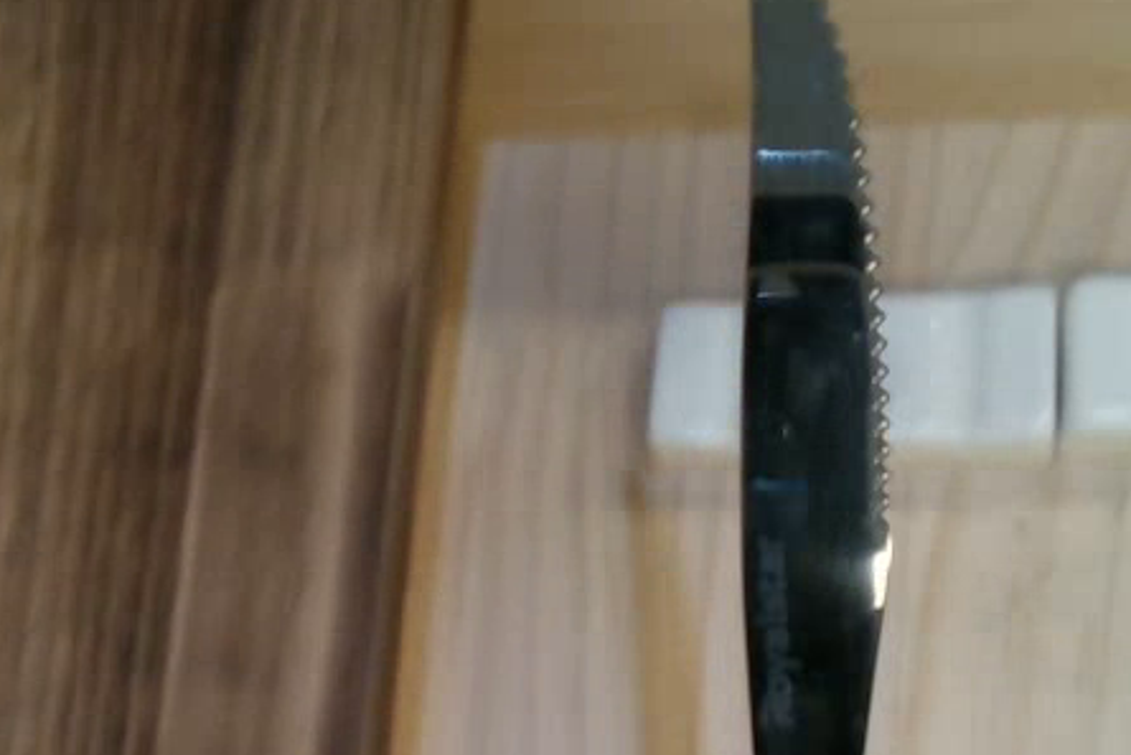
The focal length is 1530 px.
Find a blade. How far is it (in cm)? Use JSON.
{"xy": [814, 377], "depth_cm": 16.0}
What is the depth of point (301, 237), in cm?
36.8
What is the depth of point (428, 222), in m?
0.36
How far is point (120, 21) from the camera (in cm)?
39.3
